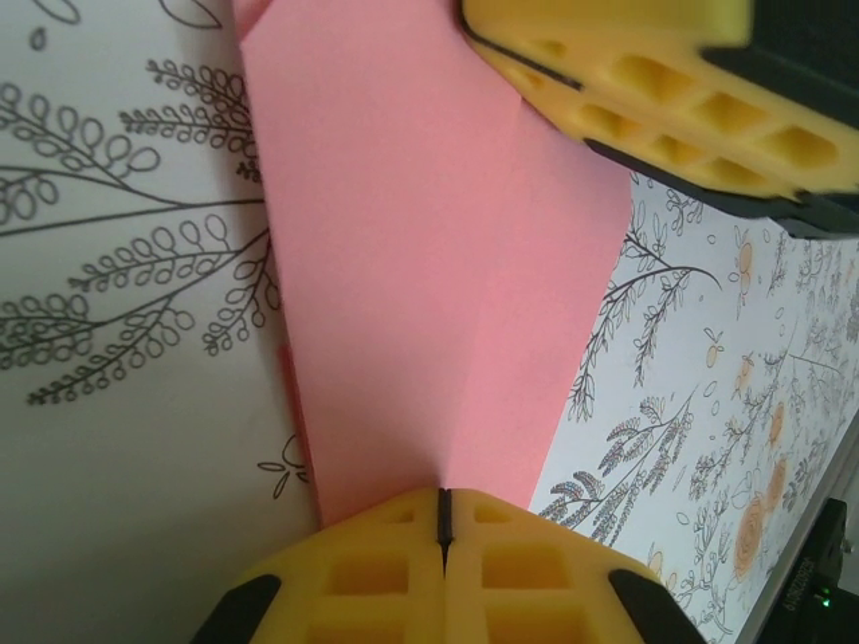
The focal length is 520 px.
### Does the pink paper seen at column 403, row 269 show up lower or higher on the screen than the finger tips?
higher

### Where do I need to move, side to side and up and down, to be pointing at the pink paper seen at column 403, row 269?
left by 0.7 cm and up by 4.4 cm

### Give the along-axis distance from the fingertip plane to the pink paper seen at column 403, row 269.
0.8 cm

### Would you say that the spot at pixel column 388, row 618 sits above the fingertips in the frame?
no

